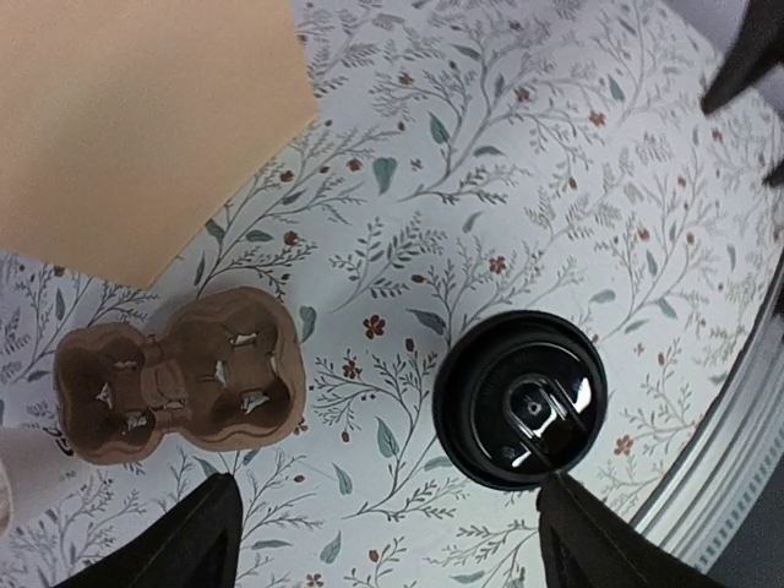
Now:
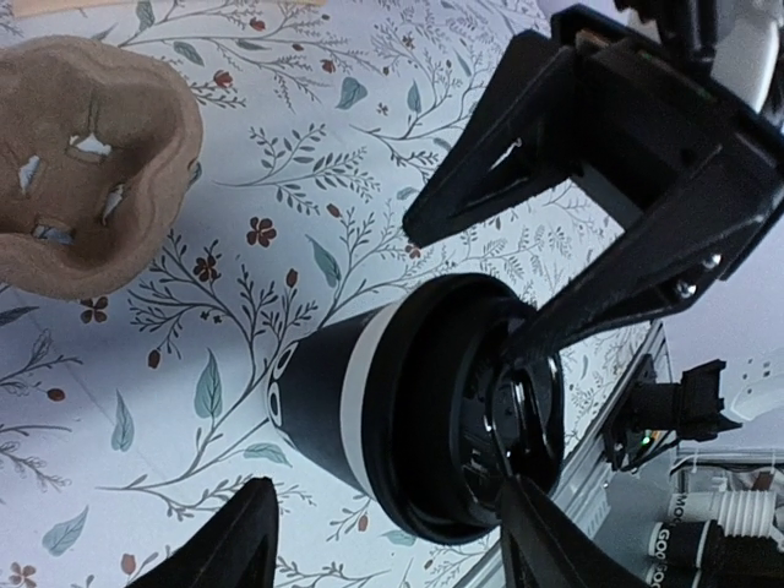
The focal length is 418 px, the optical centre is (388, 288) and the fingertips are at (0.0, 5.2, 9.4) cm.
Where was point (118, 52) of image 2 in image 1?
[215, 299]
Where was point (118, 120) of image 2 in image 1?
[246, 324]
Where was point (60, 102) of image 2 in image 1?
[209, 332]
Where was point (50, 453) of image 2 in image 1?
[308, 510]
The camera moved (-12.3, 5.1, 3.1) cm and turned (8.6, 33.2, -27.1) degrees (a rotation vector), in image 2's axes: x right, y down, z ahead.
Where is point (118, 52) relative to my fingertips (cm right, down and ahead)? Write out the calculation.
Same point in image 1: (215, 299)
Lens distortion: too large to triangulate
Depth by eye: about 12.9 cm
Right of the camera: about -11.2 cm
Down from the camera: about -9.8 cm
From the fingertips = (right, down, depth) - fingertips = (-11.2, -9.8, 12.9) - (0.0, 5.2, 9.4) = (-11.2, -15.0, 3.5) cm
Between the fingers? no
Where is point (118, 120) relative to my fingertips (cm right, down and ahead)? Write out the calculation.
Same point in image 1: (246, 324)
Lens distortion: too large to triangulate
Depth by eye: about 14.7 cm
Right of the camera: about -11.9 cm
Down from the camera: about -7.3 cm
From the fingertips = (right, down, depth) - fingertips = (-11.9, -7.3, 14.7) - (0.0, 5.2, 9.4) = (-11.9, -12.5, 5.3) cm
Between the fingers? no
